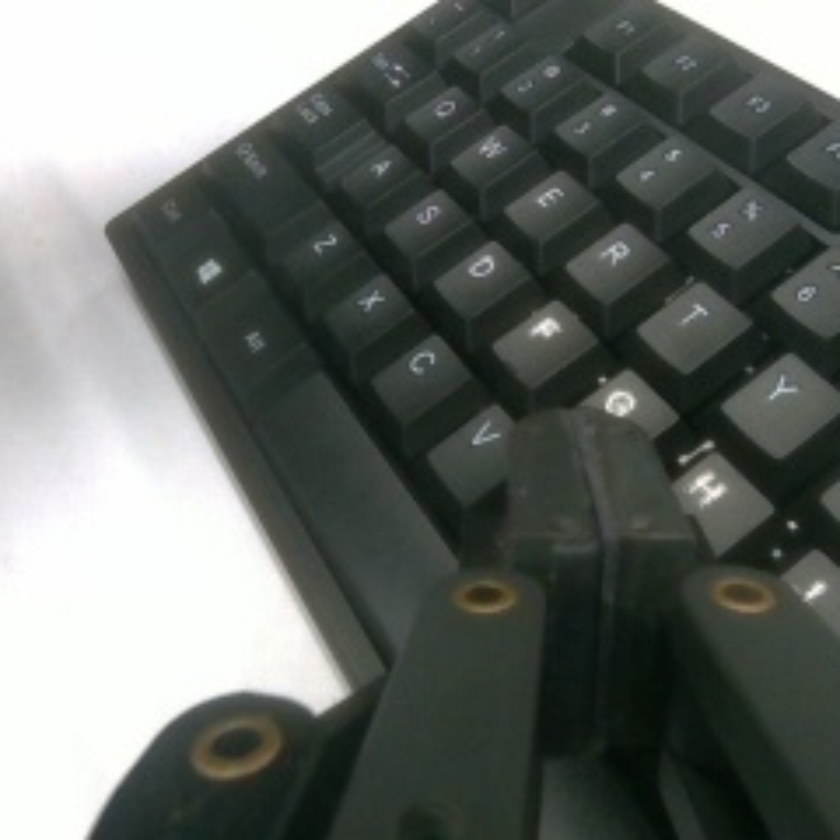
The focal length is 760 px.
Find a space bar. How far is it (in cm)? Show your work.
Pixel: (386, 554)
Opposite edges: (313, 540), (403, 486)
Apparent size = √((403 - 313)² + (540 - 486)²) = 105 px
Real size ≈ 1.7 cm
Depth = focal length × real size / apparent size = 760 × 1.7 / 105 = 12.3 cm
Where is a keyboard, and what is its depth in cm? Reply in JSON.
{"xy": [561, 215], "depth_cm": 13.7}
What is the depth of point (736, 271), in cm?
12.2
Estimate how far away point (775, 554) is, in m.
0.101
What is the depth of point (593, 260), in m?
0.130
